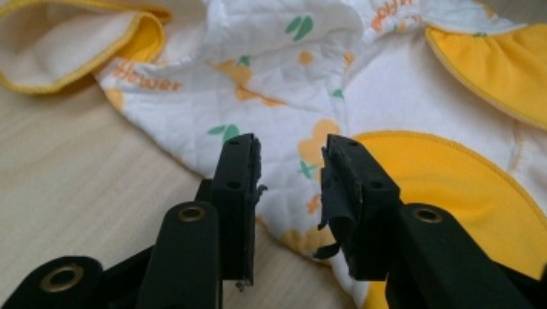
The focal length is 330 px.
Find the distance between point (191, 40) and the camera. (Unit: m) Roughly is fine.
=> Somewhere near 0.14 m.
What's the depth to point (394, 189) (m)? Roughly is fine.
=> Around 0.08 m.
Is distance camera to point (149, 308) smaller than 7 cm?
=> Yep.
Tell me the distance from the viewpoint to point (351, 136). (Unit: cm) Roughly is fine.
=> 15 cm, roughly.
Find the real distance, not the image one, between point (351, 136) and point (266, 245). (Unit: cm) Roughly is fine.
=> Looks like 6 cm.
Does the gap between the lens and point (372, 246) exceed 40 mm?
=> Yep.
